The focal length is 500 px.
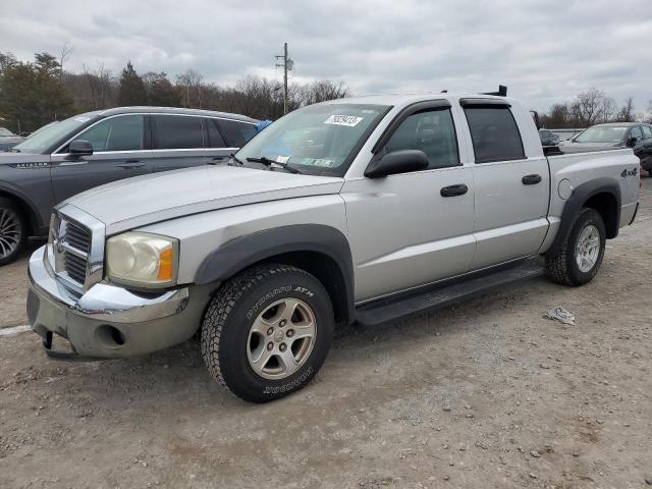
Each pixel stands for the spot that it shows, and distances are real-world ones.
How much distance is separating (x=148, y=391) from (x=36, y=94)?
4654 cm

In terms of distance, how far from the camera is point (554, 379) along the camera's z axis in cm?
317

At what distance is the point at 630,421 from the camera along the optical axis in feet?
8.95

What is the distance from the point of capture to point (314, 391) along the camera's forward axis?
300 cm

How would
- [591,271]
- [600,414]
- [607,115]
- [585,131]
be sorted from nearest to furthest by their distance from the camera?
[600,414] < [591,271] < [585,131] < [607,115]

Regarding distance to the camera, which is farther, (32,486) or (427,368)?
(427,368)

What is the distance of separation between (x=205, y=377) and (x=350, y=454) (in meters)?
1.18

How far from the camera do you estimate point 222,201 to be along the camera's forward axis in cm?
266

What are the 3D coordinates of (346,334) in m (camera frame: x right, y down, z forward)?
(0.16, 0.70, 3.86)

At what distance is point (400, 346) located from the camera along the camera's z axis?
12.0ft

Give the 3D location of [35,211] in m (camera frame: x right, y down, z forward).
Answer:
(-3.31, -0.38, 5.65)

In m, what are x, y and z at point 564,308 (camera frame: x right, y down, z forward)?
(2.13, 0.57, 4.43)

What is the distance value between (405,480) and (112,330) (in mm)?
1578

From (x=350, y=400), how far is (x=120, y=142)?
486 cm

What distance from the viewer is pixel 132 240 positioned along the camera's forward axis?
95.8 inches

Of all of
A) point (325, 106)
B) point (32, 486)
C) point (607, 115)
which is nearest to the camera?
point (32, 486)

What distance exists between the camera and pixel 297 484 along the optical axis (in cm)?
224

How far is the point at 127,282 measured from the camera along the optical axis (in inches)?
95.6

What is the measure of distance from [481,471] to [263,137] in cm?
285

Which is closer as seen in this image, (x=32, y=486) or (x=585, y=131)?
(x=32, y=486)

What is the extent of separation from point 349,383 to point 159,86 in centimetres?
6480

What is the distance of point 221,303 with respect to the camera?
102 inches

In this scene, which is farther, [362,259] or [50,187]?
[50,187]
